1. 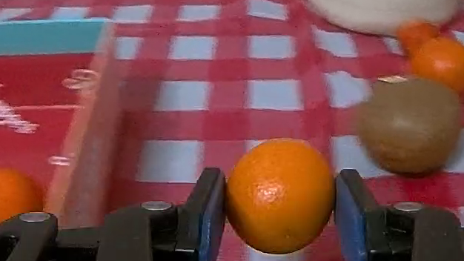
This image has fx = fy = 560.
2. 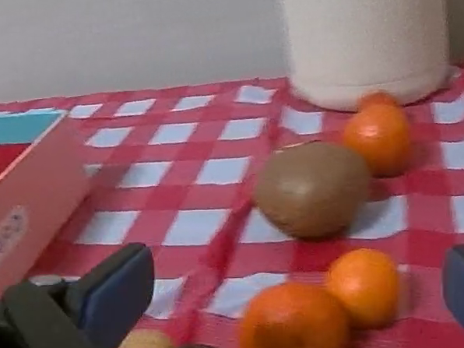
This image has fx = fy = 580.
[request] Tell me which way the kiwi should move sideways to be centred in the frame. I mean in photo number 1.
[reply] Left
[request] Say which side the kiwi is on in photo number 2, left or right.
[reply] Right
